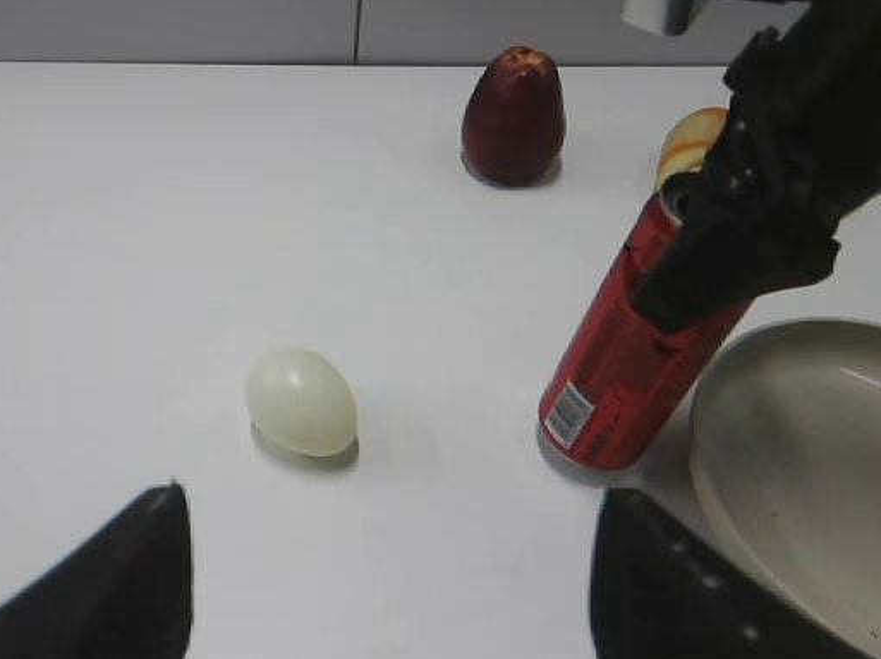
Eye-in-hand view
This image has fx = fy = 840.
Question: Give the sideways, vertical and forward/back distances from the fingertips to the dark red fruit. Report lengths in cm.
Answer: right 8.1, up 0.9, forward 42.8

Question: What distance lies between the cola and the tips of the gripper, in cm? Leave out the unit.
Answer: 24.0

Question: How far the fingers are from the plate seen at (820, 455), in cm? Leave out the unit.
Answer: 34.9

